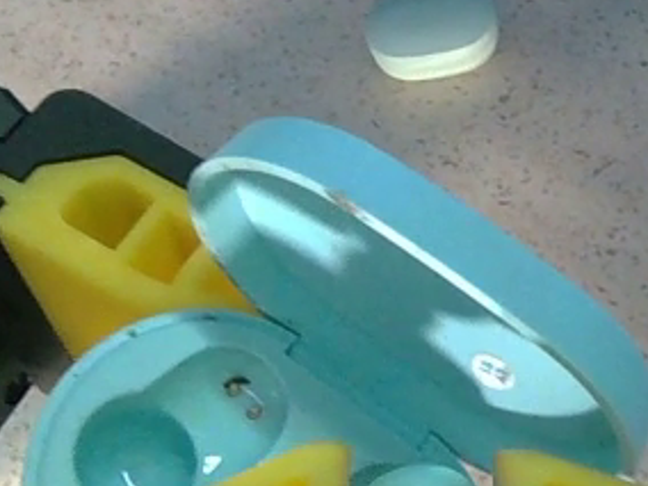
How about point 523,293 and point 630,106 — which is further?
point 630,106

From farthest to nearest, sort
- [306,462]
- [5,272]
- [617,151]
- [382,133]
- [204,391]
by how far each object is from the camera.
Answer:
[382,133] > [617,151] > [5,272] > [204,391] > [306,462]

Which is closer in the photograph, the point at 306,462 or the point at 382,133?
the point at 306,462

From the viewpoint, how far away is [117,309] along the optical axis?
0.416 ft

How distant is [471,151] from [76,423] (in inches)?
11.57

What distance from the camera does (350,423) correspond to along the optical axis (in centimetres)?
11.4

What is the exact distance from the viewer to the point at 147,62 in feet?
1.484

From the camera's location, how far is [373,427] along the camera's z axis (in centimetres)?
11.4

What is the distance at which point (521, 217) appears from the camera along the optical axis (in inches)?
14.27

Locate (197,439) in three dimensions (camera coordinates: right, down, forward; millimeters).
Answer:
(-15, 24, 113)

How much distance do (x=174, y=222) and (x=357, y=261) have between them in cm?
3.2

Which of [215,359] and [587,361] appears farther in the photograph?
[215,359]

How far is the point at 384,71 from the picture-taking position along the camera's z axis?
1.348 feet

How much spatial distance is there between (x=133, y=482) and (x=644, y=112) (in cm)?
31.1

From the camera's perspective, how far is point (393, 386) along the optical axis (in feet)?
0.388

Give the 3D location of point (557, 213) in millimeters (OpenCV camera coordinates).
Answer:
(96, -12, 359)

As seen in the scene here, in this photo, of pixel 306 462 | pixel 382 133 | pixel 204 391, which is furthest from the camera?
pixel 382 133

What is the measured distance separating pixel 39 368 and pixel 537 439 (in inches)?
3.66

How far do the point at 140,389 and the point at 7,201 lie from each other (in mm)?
35

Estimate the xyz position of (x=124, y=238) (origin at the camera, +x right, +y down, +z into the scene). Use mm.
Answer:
(-29, -1, 136)

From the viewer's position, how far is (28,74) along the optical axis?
18.57 inches

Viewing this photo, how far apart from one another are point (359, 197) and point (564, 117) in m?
0.306

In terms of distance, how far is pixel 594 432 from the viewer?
0.336 ft
